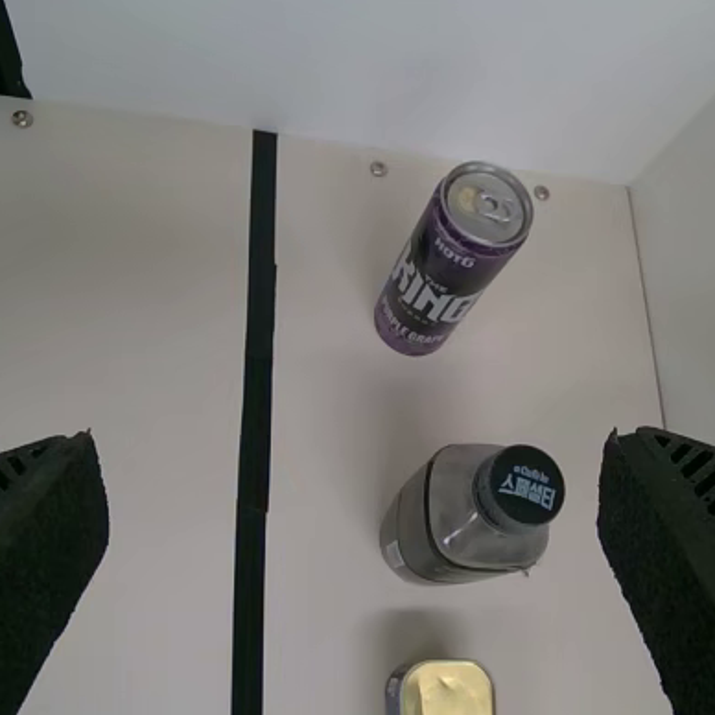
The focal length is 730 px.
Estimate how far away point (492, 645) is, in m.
0.471
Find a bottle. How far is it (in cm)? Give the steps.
Position in the image: (474, 511)
Opposite edges: (472, 445), (472, 579)
Size in pixels = 579 - 445 = 134 px
Physical size ~ 6.9 cm
Depth = focal length * physical size / size in pixels = 730 * 6.9 / 134 = 37.6 cm
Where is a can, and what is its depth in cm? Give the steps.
Position in the image: (474, 222)
Opposite edges: (415, 231), (484, 286)
Size in pixels = sqrt((484 - 415)**2 + (286 - 231)**2) = 88 px
Physical size ~ 5.1 cm
Depth = focal length * physical size / size in pixels = 730 * 5.1 / 88 = 42.3 cm
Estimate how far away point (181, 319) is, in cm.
48.6
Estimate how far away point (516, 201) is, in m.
0.402
